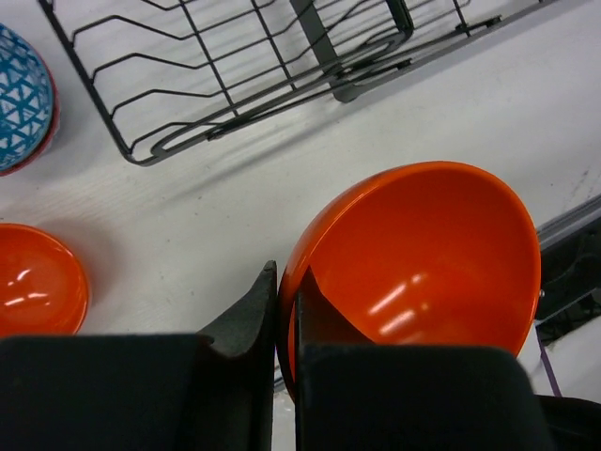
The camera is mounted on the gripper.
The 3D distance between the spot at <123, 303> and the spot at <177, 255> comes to 6.7 centimeters.
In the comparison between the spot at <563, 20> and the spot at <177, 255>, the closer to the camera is the spot at <177, 255>.
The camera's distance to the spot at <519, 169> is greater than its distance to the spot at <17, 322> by 10.8 centimeters.
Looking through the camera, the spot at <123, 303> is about 34.3 centimeters away.
